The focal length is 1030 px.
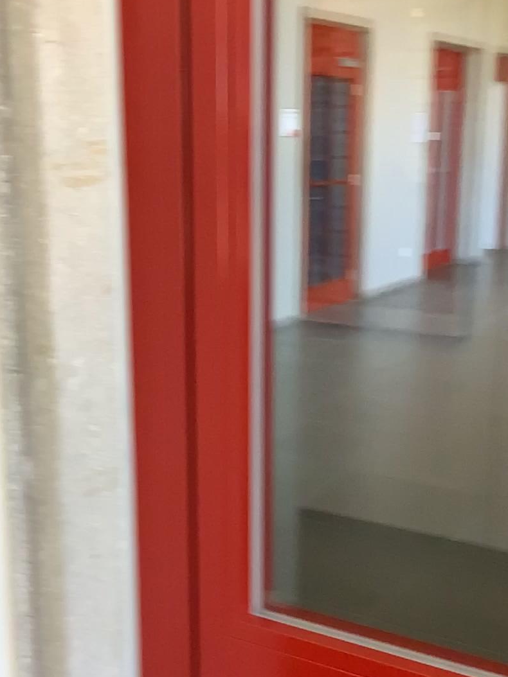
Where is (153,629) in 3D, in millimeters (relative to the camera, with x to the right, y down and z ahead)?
(-106, 309, 1074)

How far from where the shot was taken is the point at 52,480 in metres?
1.01

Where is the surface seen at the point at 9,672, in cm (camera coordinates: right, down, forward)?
(-26, 35, 106)

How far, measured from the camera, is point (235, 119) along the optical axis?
905 mm

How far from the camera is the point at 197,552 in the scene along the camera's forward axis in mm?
1027

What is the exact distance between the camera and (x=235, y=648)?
101cm

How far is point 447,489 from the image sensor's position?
4595mm

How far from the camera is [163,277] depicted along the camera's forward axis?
0.99 metres

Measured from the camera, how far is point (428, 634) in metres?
3.33

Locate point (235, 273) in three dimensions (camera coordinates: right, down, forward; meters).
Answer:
(-0.02, -0.06, 0.94)

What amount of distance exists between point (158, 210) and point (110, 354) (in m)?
0.15

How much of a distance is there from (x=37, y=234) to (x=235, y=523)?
34 cm

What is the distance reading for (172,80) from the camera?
3.07 ft

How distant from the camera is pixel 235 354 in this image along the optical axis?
0.96 m
